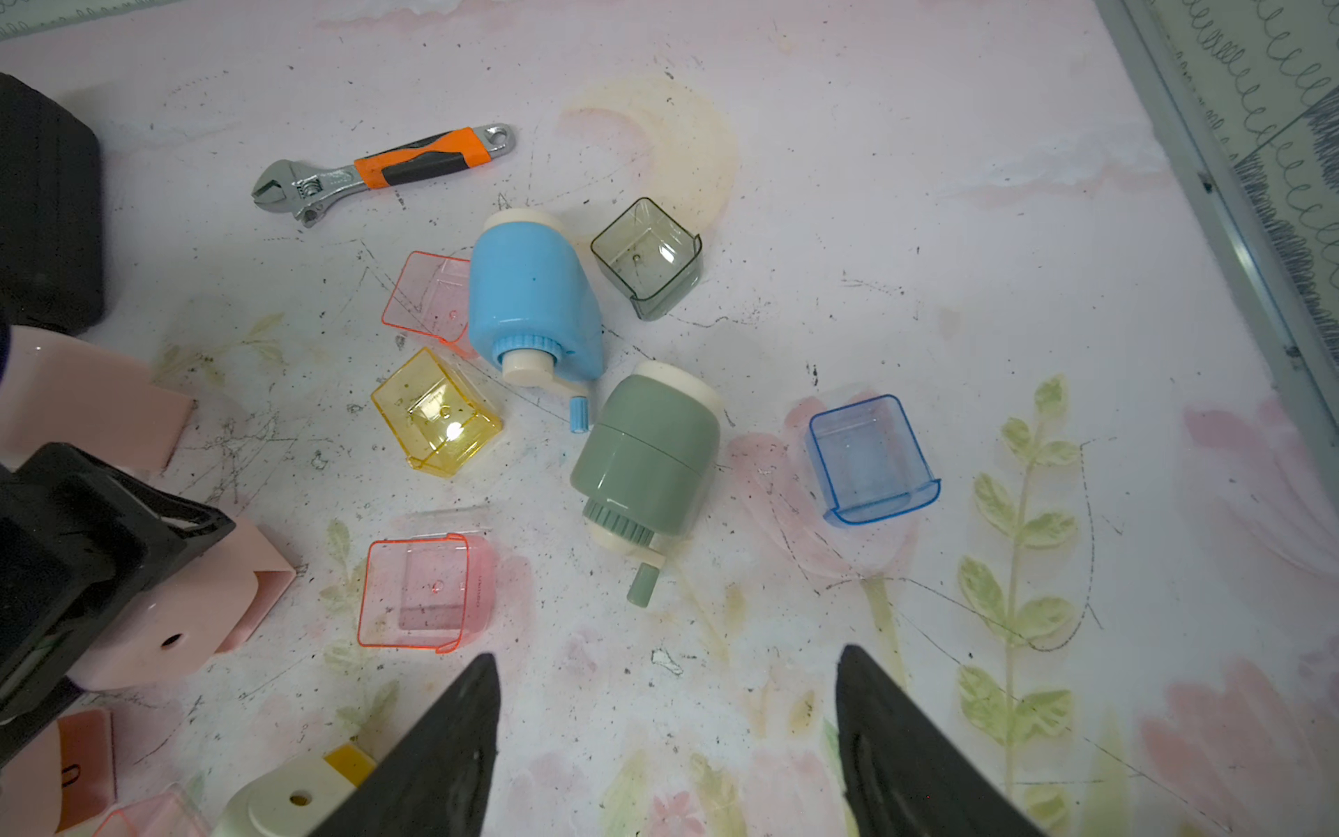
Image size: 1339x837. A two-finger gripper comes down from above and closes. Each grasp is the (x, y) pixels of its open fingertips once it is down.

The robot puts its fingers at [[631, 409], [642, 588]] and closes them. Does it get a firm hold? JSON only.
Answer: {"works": false, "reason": "finger_hits_object"}

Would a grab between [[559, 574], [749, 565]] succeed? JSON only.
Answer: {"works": false, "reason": "slips"}

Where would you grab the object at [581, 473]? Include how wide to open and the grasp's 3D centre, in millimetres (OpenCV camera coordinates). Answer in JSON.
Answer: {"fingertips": [[572, 449], [715, 525]], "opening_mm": 78, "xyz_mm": [-10, 34, 226]}

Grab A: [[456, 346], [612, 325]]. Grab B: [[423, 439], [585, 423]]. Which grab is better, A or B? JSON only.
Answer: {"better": "A", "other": "misses"}

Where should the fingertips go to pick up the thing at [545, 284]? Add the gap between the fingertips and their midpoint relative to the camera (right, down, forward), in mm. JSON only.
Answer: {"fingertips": [[455, 321], [614, 307]], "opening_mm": 90, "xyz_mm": [-70, -49, 257]}

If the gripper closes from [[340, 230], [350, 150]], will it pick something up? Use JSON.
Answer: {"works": true}

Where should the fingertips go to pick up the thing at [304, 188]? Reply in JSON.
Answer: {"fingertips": [[384, 209], [390, 144]]}

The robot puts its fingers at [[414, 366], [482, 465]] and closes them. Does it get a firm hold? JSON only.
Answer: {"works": true}

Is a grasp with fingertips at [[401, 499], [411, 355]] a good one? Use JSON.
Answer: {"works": false, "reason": "slips"}

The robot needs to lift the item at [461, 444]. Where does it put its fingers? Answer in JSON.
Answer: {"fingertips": [[443, 349], [444, 492]]}

